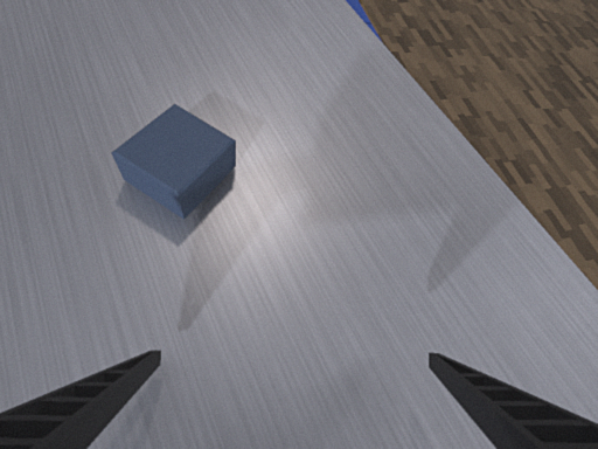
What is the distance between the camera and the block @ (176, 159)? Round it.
Roughly 6 inches
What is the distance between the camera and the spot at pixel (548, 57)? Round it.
Roughly 83 inches
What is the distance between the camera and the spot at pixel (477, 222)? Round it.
Roughly 7 inches
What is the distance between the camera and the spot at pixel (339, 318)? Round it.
Roughly 6 inches
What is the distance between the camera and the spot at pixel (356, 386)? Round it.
Roughly 5 inches
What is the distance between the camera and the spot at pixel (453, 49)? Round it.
Roughly 78 inches
